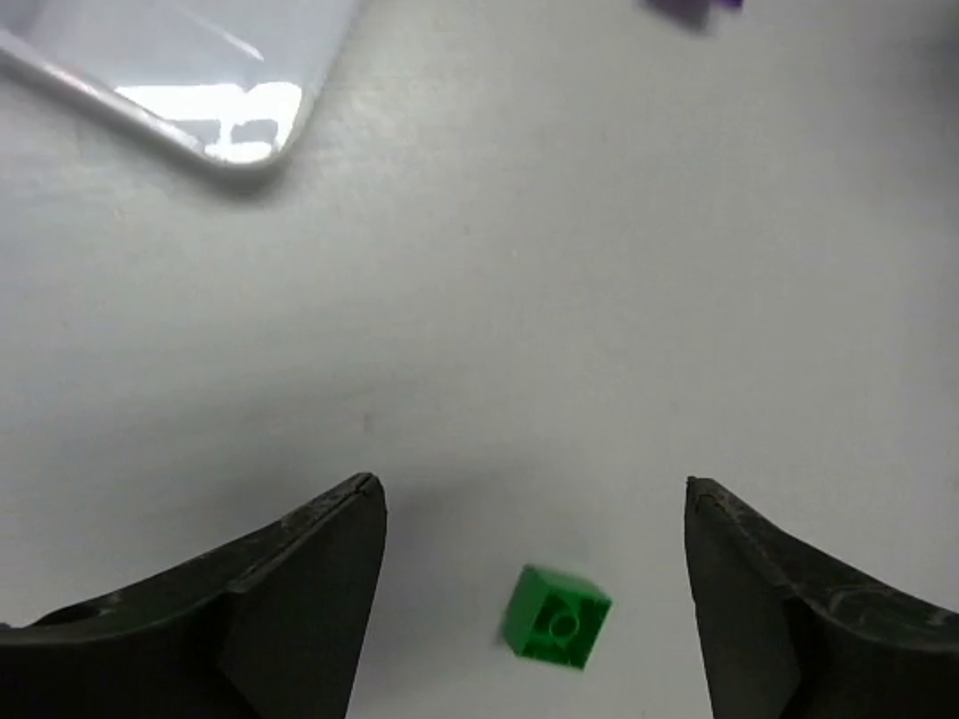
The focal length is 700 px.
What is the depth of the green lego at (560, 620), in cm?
28.8
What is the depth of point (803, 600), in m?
0.081
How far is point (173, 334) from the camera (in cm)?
22.3
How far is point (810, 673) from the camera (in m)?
0.074
